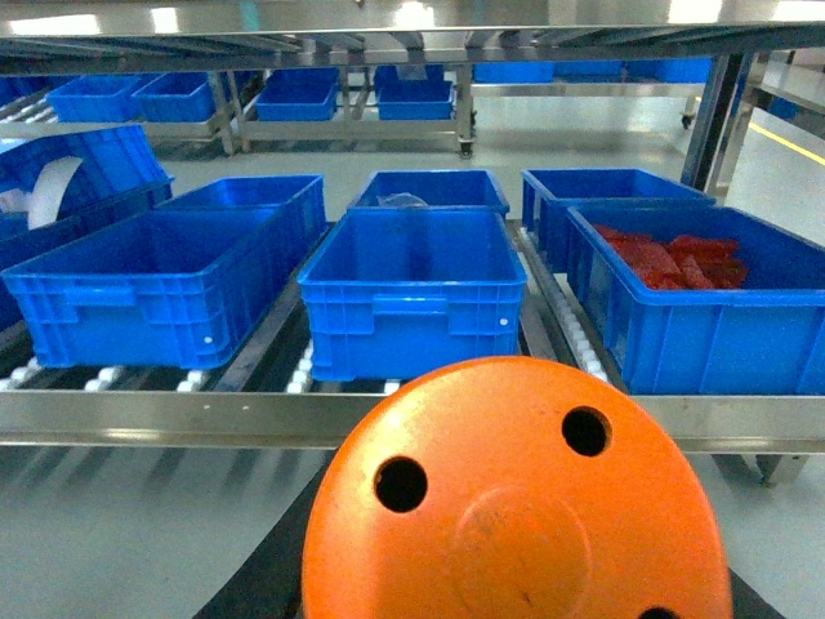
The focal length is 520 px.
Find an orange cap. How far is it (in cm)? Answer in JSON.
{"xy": [516, 503], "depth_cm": 7.3}
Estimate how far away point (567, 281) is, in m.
1.125
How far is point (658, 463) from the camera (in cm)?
7.6
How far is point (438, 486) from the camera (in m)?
0.075
